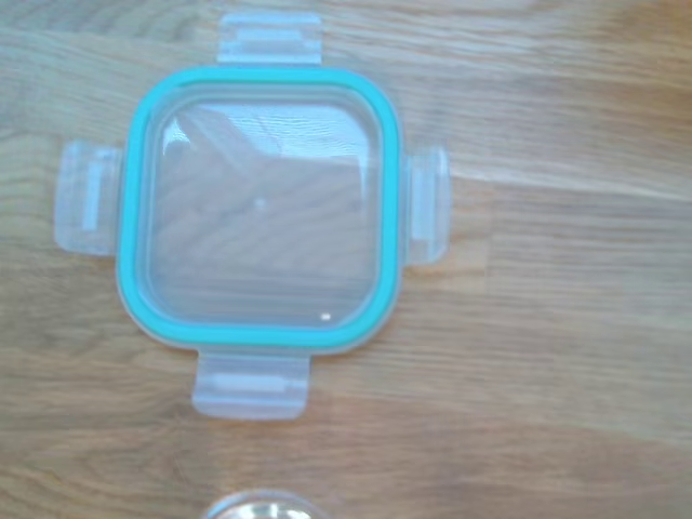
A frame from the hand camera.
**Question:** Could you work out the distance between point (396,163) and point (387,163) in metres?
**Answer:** 0.004 m.

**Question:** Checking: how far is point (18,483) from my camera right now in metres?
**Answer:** 0.291 m.

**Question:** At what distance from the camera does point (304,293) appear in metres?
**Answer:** 0.294 m.

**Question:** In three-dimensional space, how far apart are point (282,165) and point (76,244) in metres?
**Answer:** 0.103 m.

